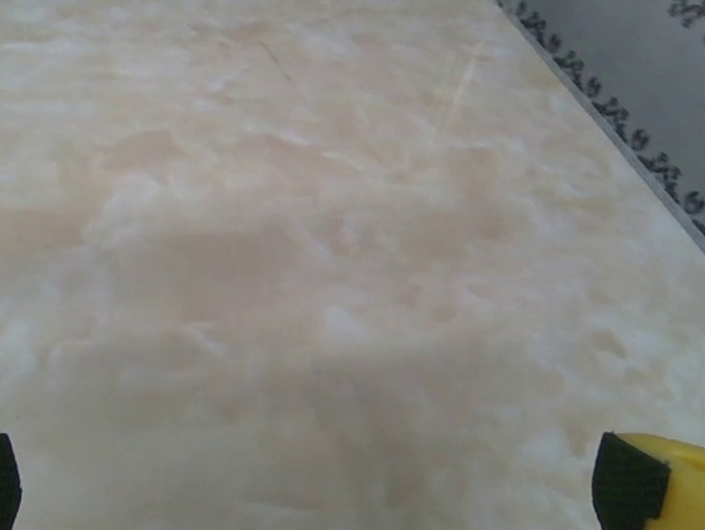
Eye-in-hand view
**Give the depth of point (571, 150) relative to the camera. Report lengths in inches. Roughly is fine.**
13 inches

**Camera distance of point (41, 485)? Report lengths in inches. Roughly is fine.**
7 inches

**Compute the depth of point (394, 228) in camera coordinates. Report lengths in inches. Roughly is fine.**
10 inches

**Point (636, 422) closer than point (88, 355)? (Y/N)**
N

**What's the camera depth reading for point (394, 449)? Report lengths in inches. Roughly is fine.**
8 inches

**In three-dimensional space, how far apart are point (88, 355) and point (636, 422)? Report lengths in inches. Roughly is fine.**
8 inches

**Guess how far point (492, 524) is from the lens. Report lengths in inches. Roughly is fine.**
7 inches

